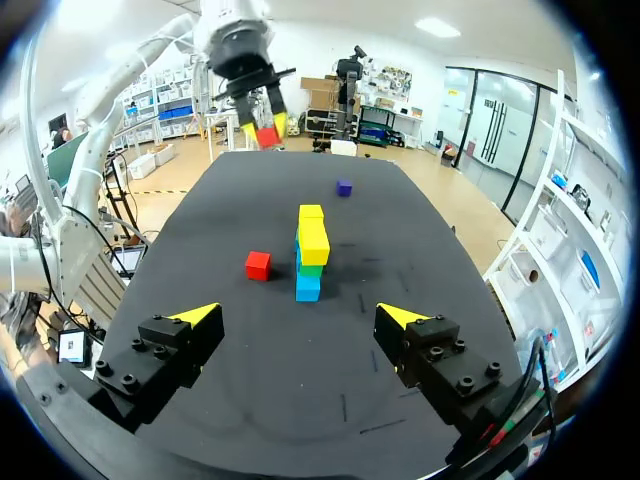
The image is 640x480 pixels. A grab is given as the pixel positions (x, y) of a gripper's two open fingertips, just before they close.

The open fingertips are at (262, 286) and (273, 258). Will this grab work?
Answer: Yes

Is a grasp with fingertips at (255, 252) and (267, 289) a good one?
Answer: Yes

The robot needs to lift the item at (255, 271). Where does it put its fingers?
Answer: [[243, 267], [276, 272]]

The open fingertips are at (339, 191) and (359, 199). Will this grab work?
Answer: No

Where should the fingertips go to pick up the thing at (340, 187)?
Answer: [[334, 187], [354, 193]]

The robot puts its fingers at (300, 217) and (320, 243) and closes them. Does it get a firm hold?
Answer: No

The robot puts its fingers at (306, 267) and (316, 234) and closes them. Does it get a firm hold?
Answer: No

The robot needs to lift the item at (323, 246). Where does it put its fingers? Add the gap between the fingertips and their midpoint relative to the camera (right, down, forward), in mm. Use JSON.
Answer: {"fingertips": [[285, 241], [334, 241]], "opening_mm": 68, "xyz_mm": [5, 12, 294]}

